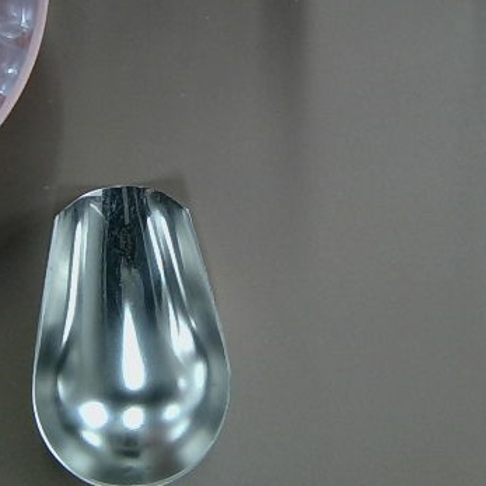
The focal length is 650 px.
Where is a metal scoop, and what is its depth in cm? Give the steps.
Position in the image: (130, 374)
Opposite edges: (38, 335), (225, 352)
Apparent size = sqrt((225 - 38)^2 + (352 - 335)^2) = 188 px
True size ≈ 9.4 cm
Depth = focal length * true size / apparent size = 650 * 9.4 / 188 = 32.5 cm
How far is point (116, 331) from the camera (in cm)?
32.9
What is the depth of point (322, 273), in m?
0.371
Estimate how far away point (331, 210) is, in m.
0.370
